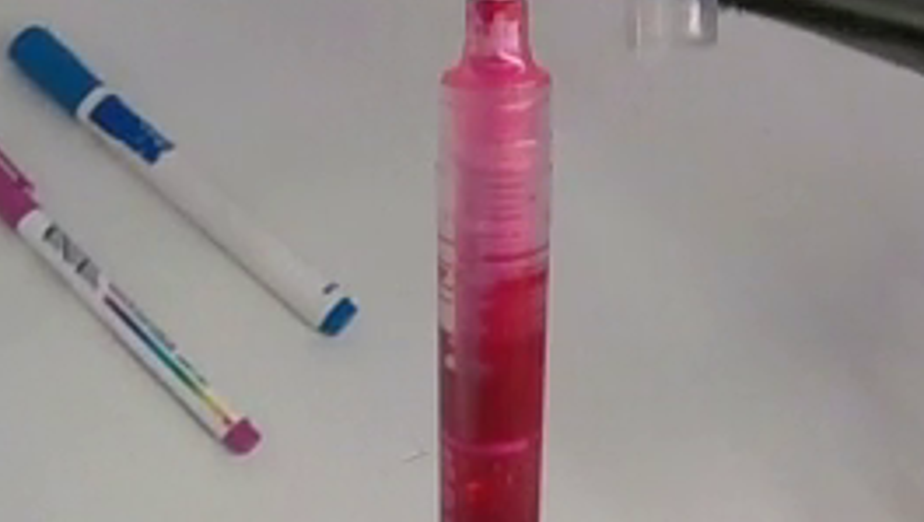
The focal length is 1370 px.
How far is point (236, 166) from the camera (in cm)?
47.3
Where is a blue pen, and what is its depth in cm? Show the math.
Location: (54, 68)
Edges: (16, 35), (345, 324)
Size in the image = sqrt((345 - 16)^2 + (324 - 35)^2) = 438 px
Actual size: about 14.4 cm
Depth = focal length * actual size / size in the image = 1370 * 14.4 / 438 = 45.0 cm
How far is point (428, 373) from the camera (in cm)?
46.6
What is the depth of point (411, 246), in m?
0.491
